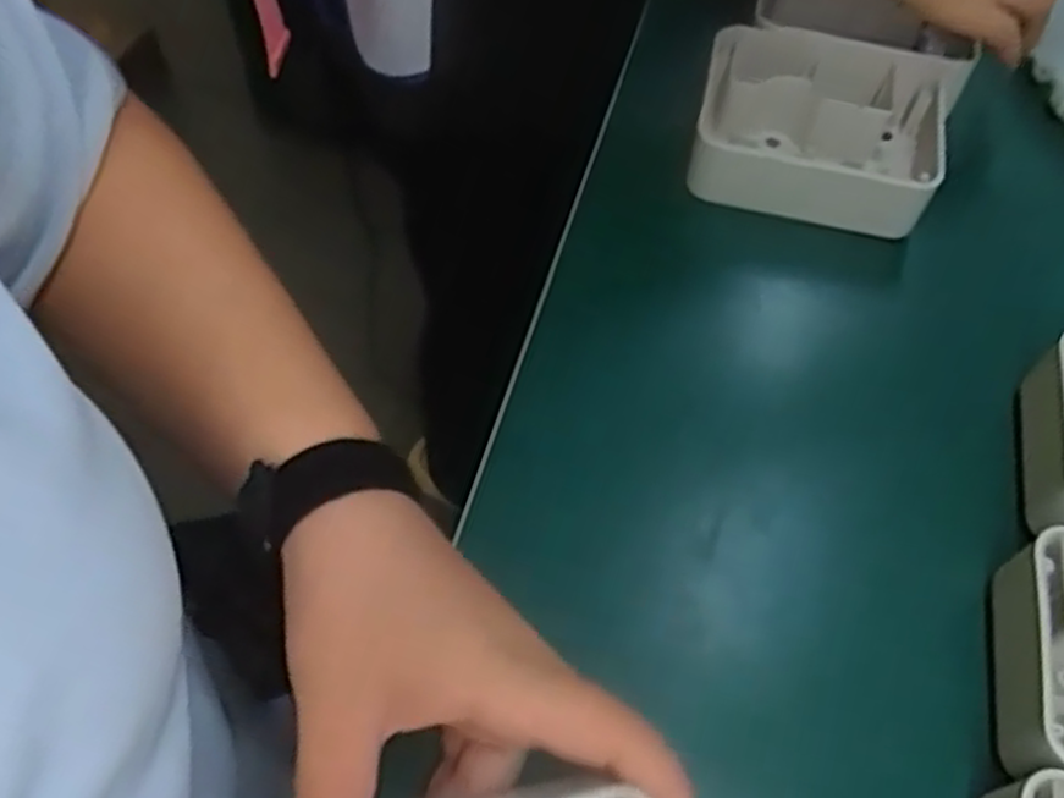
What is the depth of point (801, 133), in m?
0.48
